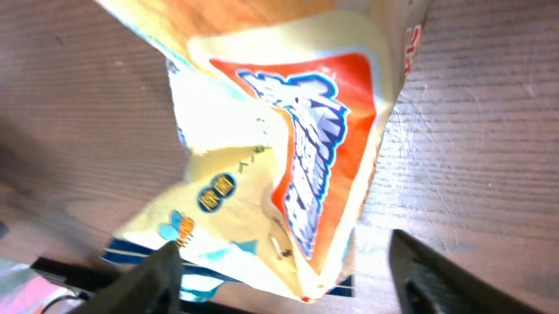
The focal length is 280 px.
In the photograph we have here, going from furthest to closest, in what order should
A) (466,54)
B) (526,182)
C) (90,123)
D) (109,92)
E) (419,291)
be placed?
(90,123) → (109,92) → (526,182) → (466,54) → (419,291)

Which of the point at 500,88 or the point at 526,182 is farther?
the point at 526,182

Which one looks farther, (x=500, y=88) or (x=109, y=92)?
(x=109, y=92)

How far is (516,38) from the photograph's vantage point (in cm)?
9.4

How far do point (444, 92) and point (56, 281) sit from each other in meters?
0.626

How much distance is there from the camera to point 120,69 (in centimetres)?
16.1

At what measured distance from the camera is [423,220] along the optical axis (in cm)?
16.0

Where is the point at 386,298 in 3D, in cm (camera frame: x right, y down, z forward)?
(8.9, 11.6, 22.8)

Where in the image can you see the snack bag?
[288,148]

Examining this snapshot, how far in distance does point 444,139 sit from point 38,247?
0.635 m

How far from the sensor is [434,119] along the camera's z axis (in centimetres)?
12.0

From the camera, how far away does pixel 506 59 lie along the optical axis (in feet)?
0.322

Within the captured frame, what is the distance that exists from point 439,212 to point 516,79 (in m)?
0.078

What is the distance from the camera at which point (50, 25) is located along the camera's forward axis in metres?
0.158

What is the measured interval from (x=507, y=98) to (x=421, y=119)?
0.099ft

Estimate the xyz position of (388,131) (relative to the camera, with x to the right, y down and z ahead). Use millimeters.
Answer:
(52, -11, 132)

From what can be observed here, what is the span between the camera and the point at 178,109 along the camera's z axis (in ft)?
0.508

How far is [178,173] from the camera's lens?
0.689ft
